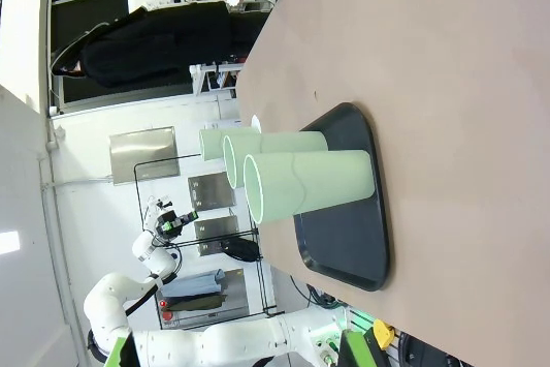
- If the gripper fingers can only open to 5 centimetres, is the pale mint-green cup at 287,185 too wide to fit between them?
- Yes.
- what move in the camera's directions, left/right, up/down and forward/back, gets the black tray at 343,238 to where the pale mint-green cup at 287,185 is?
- Left: 11.4 centimetres / up: 5.9 centimetres / back: 16.1 centimetres.
